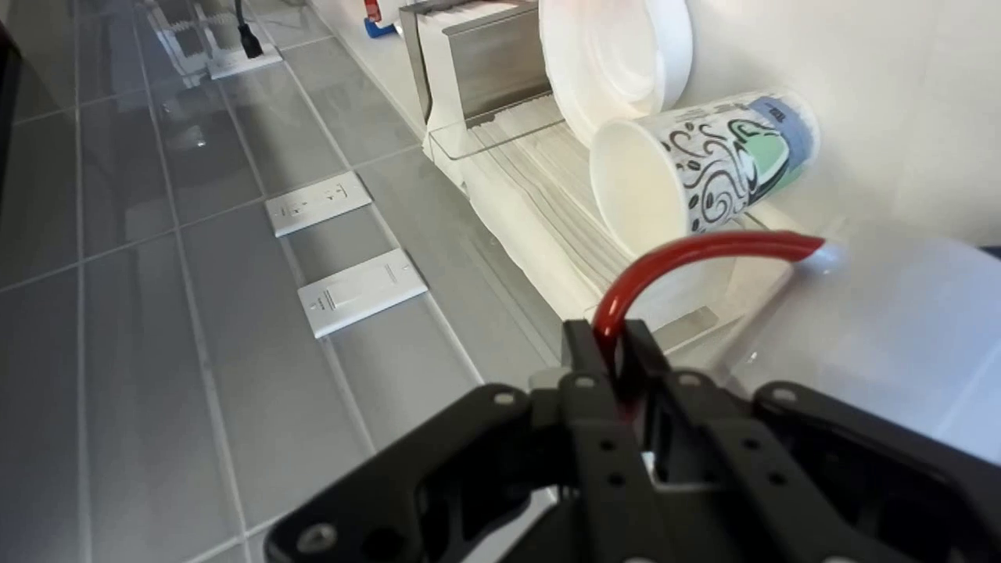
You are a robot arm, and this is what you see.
breadth of the cup located at (690, 163) = 6.6 cm.
